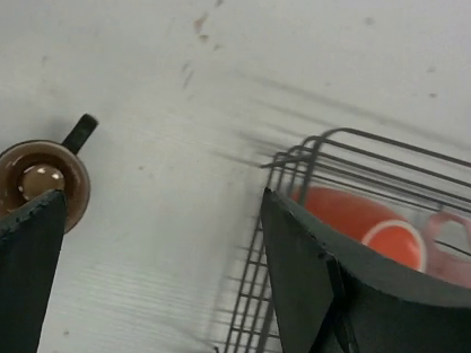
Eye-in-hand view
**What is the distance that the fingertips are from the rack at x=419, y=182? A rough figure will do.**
Approx. 16 inches

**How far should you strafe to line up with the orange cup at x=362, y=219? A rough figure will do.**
5 inches right

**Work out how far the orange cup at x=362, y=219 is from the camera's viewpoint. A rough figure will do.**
Approx. 12 inches

